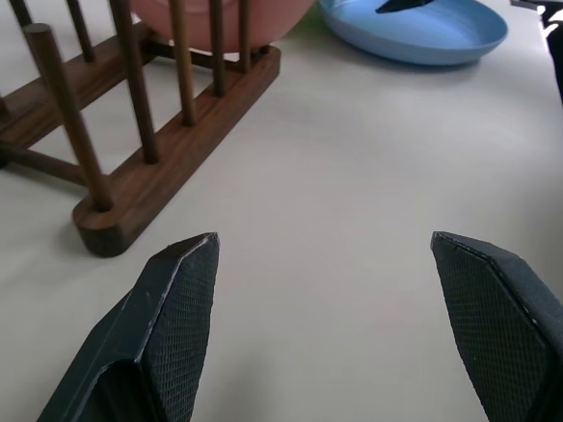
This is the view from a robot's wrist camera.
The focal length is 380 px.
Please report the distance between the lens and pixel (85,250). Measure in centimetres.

17.5 centimetres from the camera.

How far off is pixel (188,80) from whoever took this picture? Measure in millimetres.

Looks like 200 millimetres.

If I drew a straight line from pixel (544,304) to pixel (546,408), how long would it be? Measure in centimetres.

roughly 1.6 centimetres

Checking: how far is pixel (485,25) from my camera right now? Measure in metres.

It's roughly 0.397 metres from the lens.

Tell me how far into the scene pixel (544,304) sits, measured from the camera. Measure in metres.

Depth: 0.064 metres.

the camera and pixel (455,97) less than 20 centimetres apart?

no

